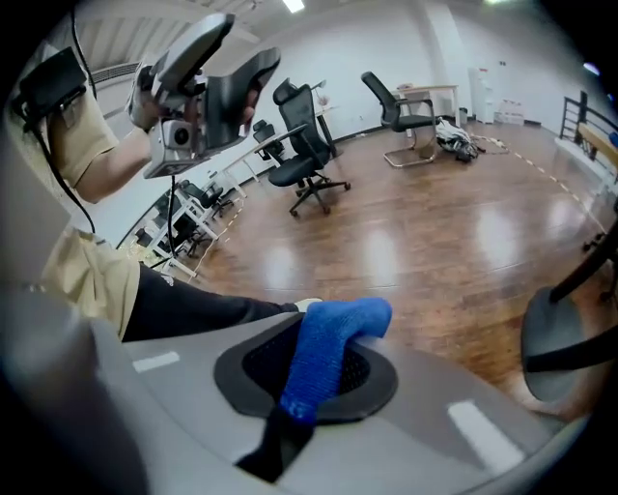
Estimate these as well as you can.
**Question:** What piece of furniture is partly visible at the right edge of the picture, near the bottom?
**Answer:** A dark chair

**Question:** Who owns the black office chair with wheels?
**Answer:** The photo can't tell us who owns that chair.

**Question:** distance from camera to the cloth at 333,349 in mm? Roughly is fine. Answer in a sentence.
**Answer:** The cloth at 333,349 sits about 73 mm away.

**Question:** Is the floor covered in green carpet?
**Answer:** No, it isn't.

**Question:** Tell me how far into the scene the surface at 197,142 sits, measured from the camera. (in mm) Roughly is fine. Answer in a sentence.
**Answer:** Its depth is about 126 mm.

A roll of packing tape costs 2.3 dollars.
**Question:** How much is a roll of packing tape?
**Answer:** 2.3 dollars

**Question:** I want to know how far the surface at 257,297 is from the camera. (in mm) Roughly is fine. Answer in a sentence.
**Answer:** It's roughly 1024 mm from the lens.

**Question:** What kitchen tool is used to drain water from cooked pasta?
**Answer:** A colander

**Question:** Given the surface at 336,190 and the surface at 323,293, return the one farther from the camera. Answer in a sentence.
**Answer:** It would be the surface at 336,190.

